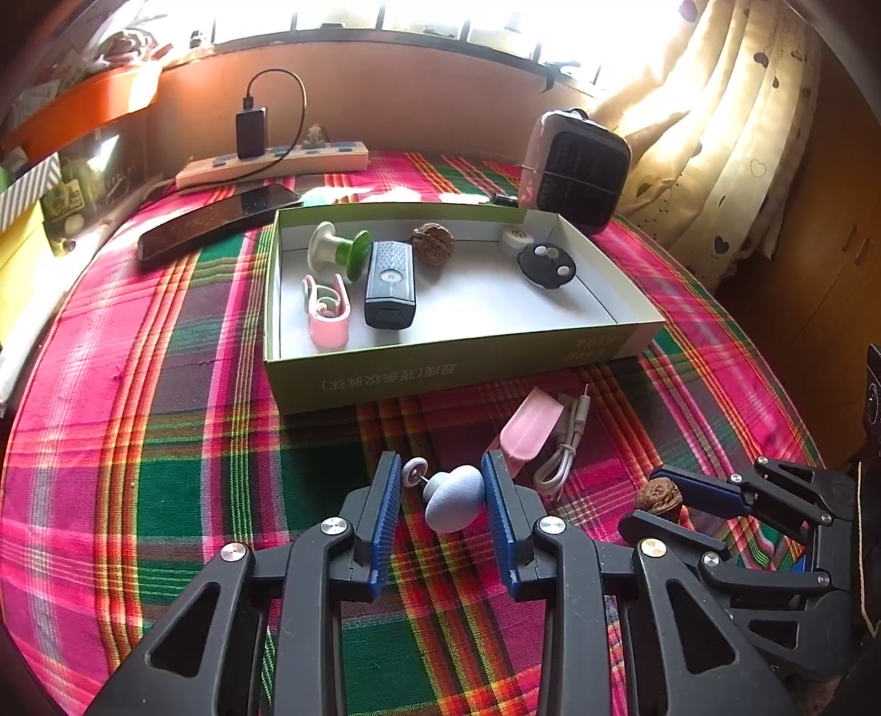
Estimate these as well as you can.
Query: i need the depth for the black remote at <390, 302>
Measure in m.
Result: 0.170 meters
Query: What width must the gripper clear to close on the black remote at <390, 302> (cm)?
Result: 2.6 centimeters
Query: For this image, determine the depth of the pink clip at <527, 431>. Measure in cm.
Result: 13.6 centimeters
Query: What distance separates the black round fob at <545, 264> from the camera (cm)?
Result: 24.3 centimeters
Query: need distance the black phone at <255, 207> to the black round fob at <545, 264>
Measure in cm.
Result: 25.7 centimeters
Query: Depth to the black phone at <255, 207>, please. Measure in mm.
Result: 246 millimeters
